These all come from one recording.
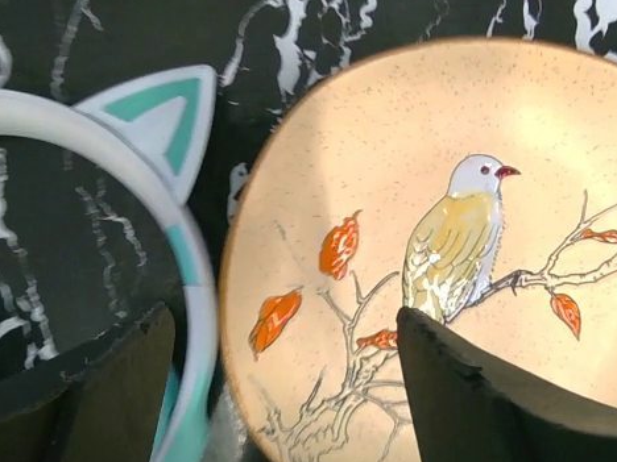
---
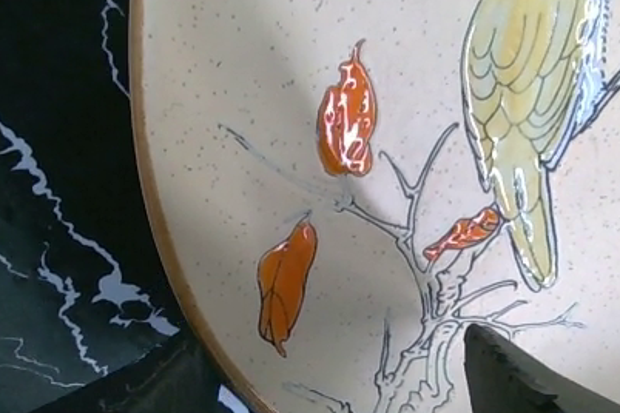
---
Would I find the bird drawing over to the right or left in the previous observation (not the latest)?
right
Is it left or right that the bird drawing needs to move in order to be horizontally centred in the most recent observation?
left
